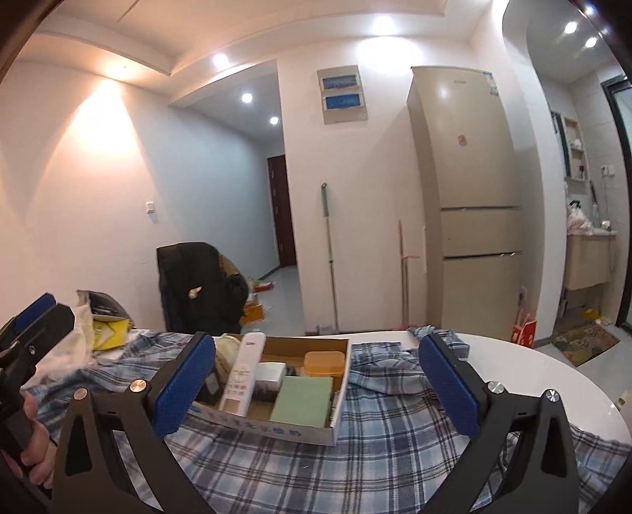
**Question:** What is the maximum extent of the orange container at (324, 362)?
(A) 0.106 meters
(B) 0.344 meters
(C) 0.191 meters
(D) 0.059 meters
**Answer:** D

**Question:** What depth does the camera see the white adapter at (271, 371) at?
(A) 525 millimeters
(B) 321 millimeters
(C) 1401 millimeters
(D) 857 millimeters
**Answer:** B

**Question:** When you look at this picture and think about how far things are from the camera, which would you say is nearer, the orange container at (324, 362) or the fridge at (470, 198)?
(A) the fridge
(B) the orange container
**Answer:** B

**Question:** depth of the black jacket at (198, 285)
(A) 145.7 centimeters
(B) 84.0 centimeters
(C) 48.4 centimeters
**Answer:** A

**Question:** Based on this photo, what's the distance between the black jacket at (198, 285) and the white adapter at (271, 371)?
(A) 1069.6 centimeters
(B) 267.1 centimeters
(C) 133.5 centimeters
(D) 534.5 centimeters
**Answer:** C

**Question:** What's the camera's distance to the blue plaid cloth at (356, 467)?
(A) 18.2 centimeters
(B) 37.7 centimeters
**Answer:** A

